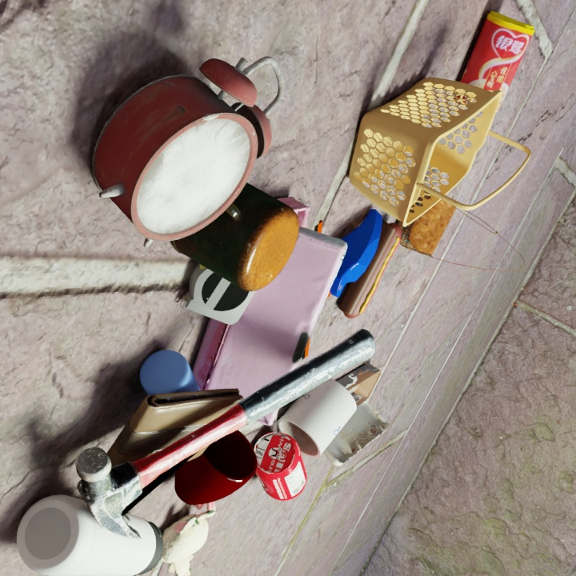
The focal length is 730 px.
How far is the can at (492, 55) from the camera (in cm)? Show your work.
Endpoints: (513, 19), (484, 89)
Real size ≈ 10.6 cm
Size in the image = √((513 − 484)² + (89 − 19)²) = 76 px
Depth = focal length × real size / size in the image = 730 × 10.6 / 76 = 101.8 cm
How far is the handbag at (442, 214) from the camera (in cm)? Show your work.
Endpoints: (404, 226), (521, 269)
Real size ≈ 18.6 cm
Size in the image = √((521 − 404)² + (269 − 226)²) = 125 px
Depth = focal length × real size / size in the image = 730 × 18.6 / 125 = 108.6 cm
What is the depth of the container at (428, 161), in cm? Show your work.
Endpoints: (353, 185), (502, 96)
Real size ≈ 20.7 cm
Size in the image = √((502 − 353)² + (185 − 96)²) = 174 px
Depth = focal length × real size / size in the image = 730 × 20.7 / 174 = 86.8 cm
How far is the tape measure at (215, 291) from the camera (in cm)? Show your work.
Endpoints: (189, 281), (245, 310)
Real size ≈ 6.0 cm
Size in the image = √((245 − 189)² + (310 − 281)²) = 63 px
Depth = focal length × real size / size in the image = 730 × 6.0 / 63 = 69.5 cm
